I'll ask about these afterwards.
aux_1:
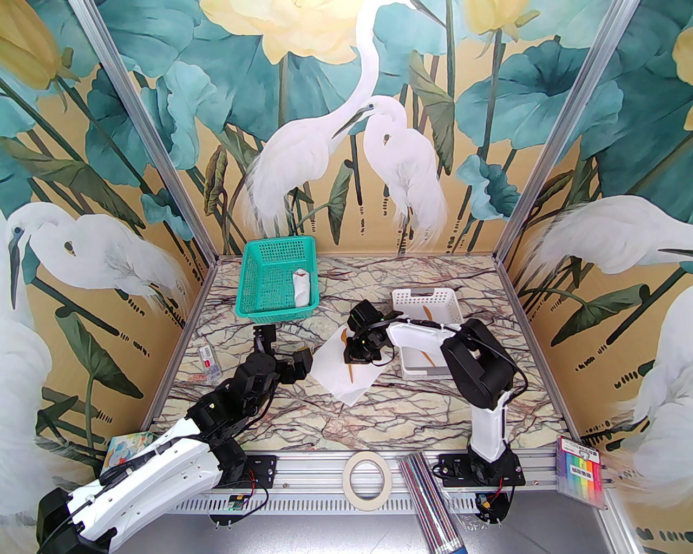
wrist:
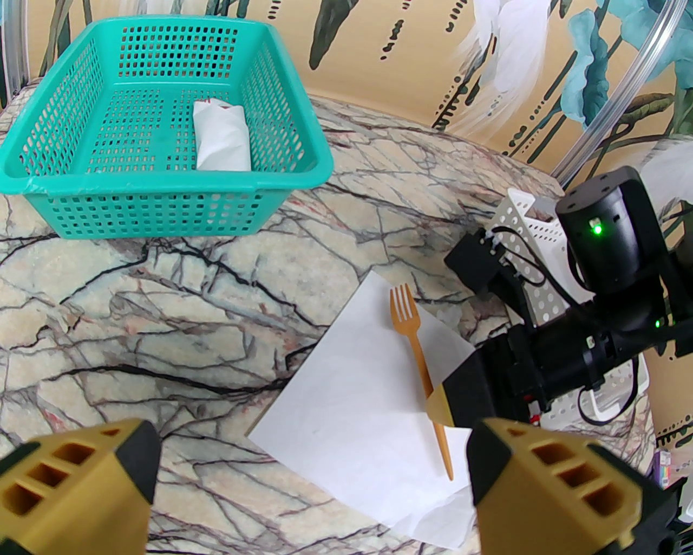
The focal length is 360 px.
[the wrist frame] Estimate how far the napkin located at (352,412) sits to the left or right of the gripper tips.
Should be 0.039 m right.
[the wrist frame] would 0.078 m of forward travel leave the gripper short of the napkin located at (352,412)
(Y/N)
Y.
